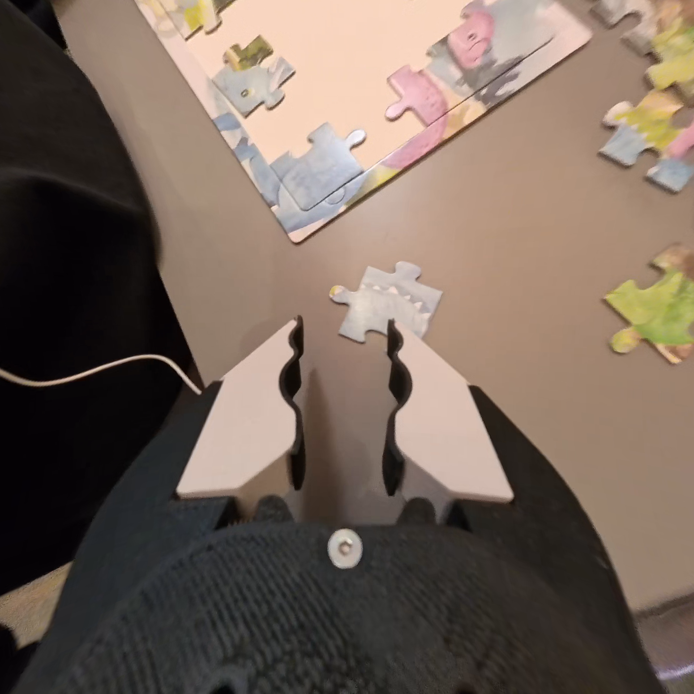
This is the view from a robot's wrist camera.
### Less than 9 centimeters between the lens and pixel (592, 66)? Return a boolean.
False

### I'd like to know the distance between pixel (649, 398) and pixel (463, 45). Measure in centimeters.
23.6 centimeters.

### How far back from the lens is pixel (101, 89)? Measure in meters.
0.231 meters.

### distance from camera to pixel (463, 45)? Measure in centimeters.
18.7 centimeters.

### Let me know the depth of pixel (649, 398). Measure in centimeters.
14.7 centimeters.

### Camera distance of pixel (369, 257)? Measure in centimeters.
18.0 centimeters.

